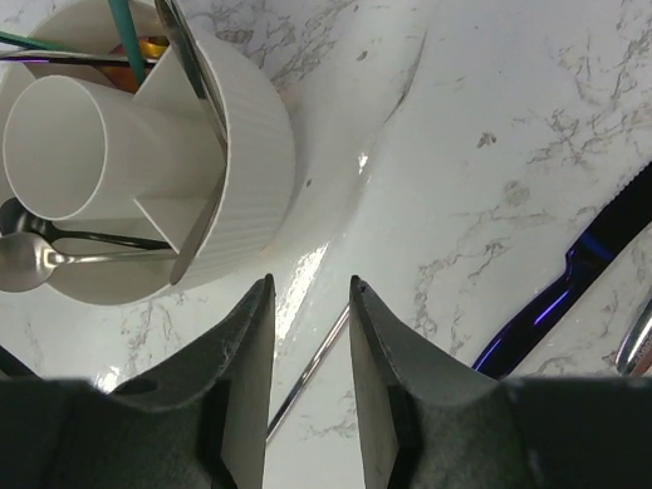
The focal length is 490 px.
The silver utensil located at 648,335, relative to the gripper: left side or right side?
right
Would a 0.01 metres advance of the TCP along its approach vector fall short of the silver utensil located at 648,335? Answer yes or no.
Yes.
